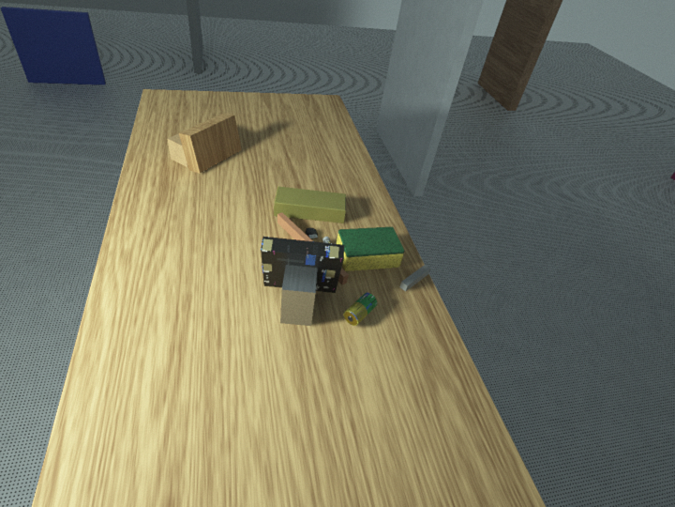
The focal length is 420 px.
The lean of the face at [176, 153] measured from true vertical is 0°.
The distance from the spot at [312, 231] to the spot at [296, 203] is 6 centimetres.
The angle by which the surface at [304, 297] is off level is 89°.
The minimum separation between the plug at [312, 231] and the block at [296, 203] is 3 centimetres.
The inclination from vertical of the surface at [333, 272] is 16°.
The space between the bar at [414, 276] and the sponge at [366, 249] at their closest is 3 centimetres.
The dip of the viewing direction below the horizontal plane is 43°.
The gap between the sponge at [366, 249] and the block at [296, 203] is 6 centimetres.
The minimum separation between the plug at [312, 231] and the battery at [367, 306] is 15 centimetres.
